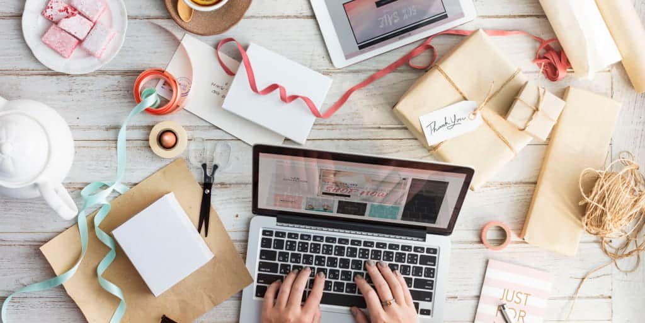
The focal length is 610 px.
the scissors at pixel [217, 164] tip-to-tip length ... 5.8 inches
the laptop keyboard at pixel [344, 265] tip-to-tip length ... 10.8 inches
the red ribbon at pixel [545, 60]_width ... 0.5 inches
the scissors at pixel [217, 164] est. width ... 2.2 inches
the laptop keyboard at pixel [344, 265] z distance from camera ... 37.0 inches
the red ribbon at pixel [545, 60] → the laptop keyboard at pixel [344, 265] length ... 17.6 inches
